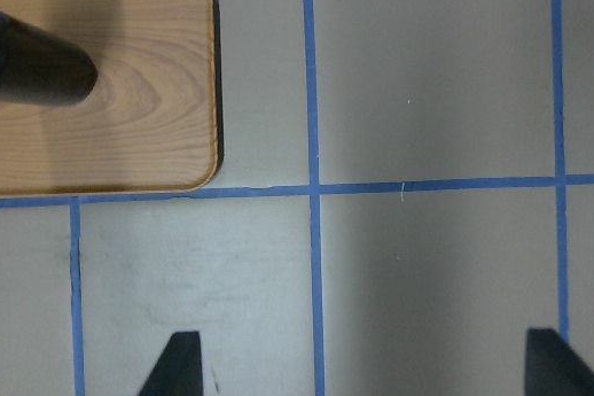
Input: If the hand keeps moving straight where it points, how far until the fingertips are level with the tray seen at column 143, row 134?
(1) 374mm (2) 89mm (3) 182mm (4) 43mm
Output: 1
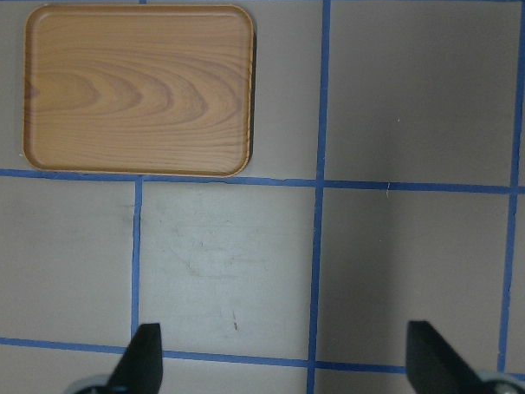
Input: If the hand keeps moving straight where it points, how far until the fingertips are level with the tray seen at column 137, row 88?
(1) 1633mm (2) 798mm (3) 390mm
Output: 3
